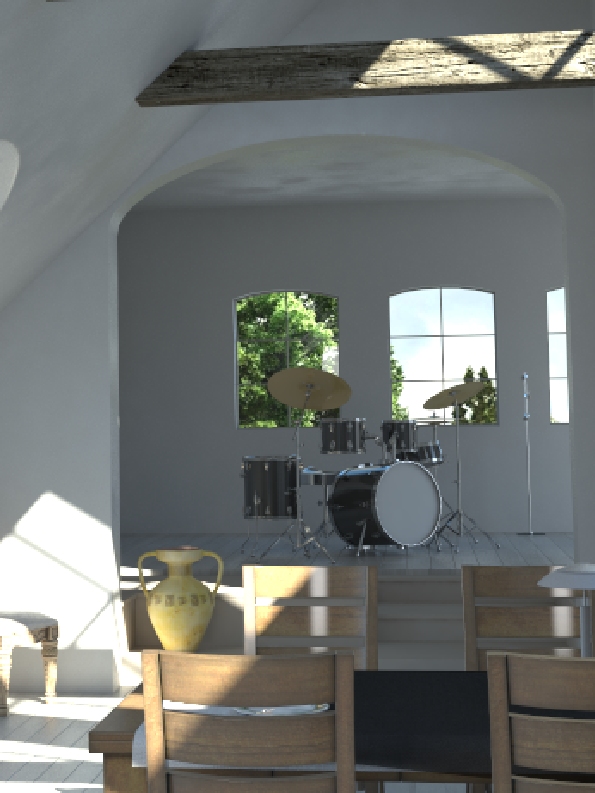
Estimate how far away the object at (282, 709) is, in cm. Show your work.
Opposite edges: (235, 714), (332, 707)
Actual span ≈ 25.4 cm
Span in pixels = √((332 - 235)² + (714 - 707)²) = 97 px
Focal length ≈ 1530 px
Depth = focal length × actual span / span in pixels = 1530 × 25.4 / 97 = 400.6 cm
